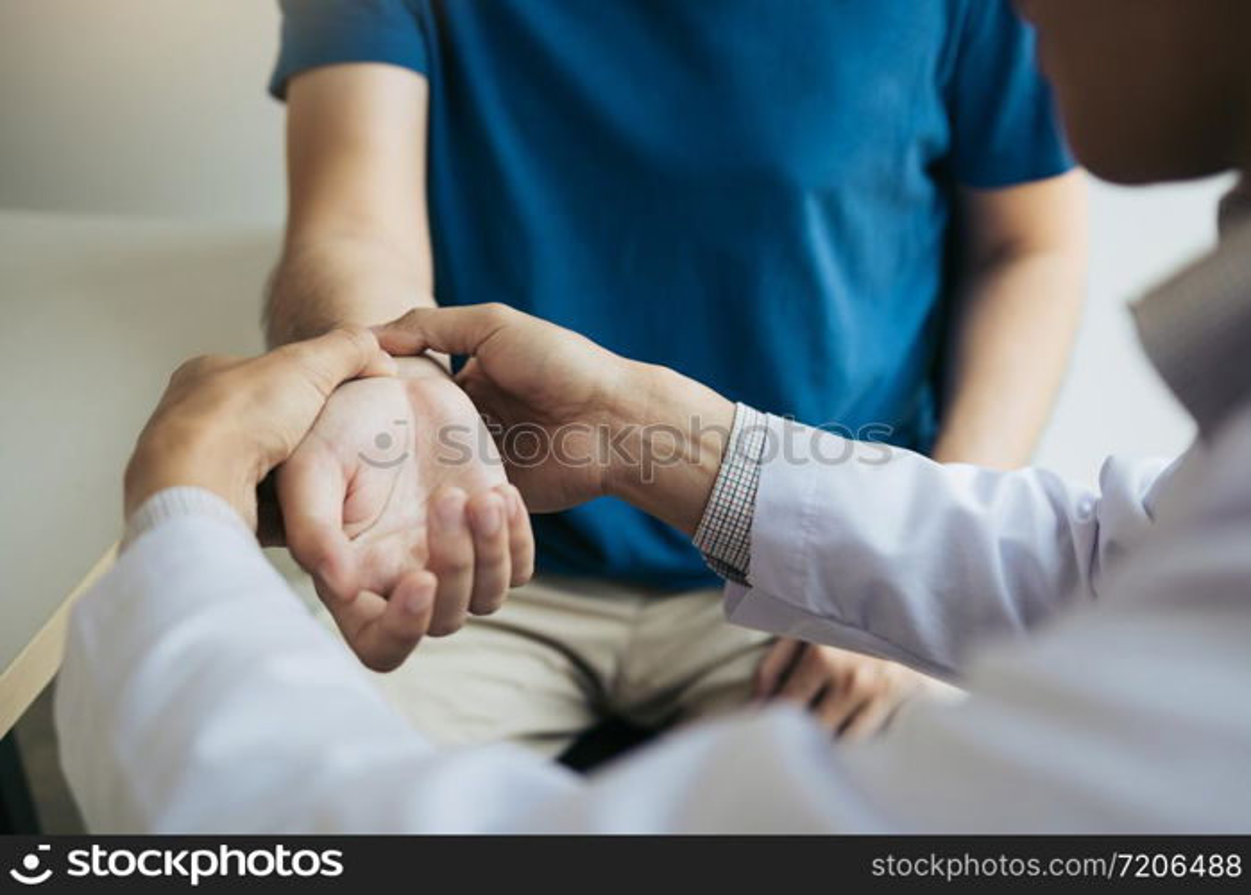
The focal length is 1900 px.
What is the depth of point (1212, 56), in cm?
75.2
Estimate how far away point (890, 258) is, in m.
1.209
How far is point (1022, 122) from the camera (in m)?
1.198
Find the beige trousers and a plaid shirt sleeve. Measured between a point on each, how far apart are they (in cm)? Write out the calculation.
Beige trousers: at (577, 666), depth ~ 122.4 cm
Plaid shirt sleeve: at (734, 500), depth ~ 101.6 cm
Offset in the image plane ~ 14.4 cm
Depth offset = 122.4 - 101.6 = 20.8 cm
Straight-line distance = sqrt(offset in the image plane**2 + depth offset**2) = sqrt(14.4**2 + 20.8**2) = 25.3 cm
